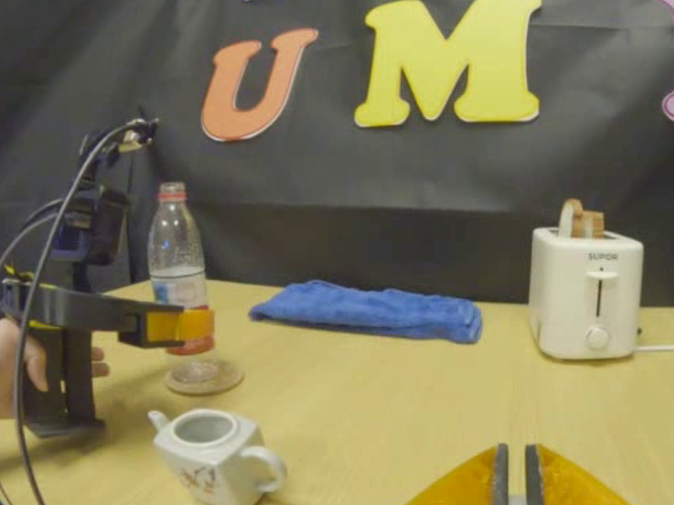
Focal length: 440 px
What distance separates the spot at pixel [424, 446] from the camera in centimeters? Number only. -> 31.5
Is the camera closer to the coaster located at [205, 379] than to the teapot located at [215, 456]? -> No
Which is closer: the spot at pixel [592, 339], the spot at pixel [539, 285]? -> spot at pixel [592, 339]
